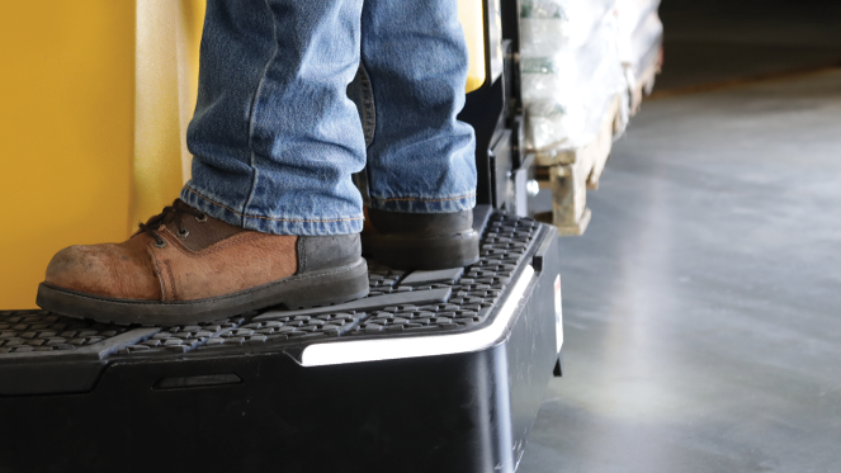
- How long is the boot sole seen at (216,306)? Roughly is fine.
- 31 cm
- Measured side to side, is the brown leather work boot seen at (202,272) larger than 22 cm? Write 1 for yes and 0 for no.
- 0
- Can I get the width of the white light bar seen at (423,341)? Roughly is fine.
- 2 cm
- Sanity check: how long is the brown leather work boot seen at (202,272) really? Roughly is fine.
- 32 cm
- For this image, determine the depth of the wooden pallet seen at (587,159). Roughly is fine.
- 293 cm
